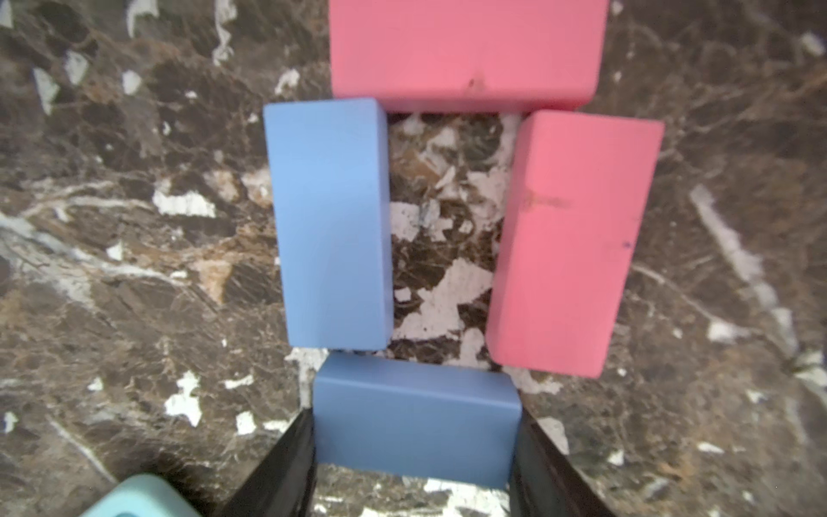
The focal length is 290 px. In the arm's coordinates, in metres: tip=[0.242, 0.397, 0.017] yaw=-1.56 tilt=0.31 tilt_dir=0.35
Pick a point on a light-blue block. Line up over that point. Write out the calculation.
Light-blue block: at (416, 425)
Going straight down, the gripper lands at: (412, 424)
Gap right in the picture ≈ 0.002 m
Gap up in the picture ≈ 0.007 m
Picture right, in the arm's axes = (cos(yaw), sin(yaw)) = (cos(-1.56), sin(-1.56)) = (0.011, -1.000)
Picture up, in the arm's axes = (-sin(yaw), cos(yaw)) = (1.000, 0.011)
Move = gap right × picture right + gap up × picture up = 0.002 × (0.011, -1.000) + 0.007 × (1.000, 0.011) = (0.007, -0.002) m
New position = tip + move = (0.242, 0.397) + (0.007, -0.002) = (0.249, 0.395) m
Length of the move = √(0.007² + (-0.002)²) = 0.007 m
Lined up already (within 0.02 m)? 0.007 < 0.02, so yes
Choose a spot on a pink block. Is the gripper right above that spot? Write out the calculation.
Pink block: at (572, 242)
Going straight down, the gripper lands at: (412, 424)
Gap right in the picture ≈ 0.040 m
Gap up in the picture ≈ 0.059 m
Picture right, in the arm's axes = (cos(yaw), sin(yaw)) = (cos(-1.56), sin(-1.56)) = (0.011, -1.000)
Picture up, in the arm's axes = (-sin(yaw), cos(yaw)) = (1.000, 0.011)
Move = gap right × picture right + gap up × picture up = 0.040 × (0.011, -1.000) + 0.059 × (1.000, 0.011) = (0.059, -0.039) m
New position = tip + move = (0.242, 0.397) + (0.059, -0.039) = (0.301, 0.358) m
Length of the move = √(0.059² + (-0.039)²) = 0.071 m
Lined up (within 0.02 m)? 0.071 ≥ 0.02, so no
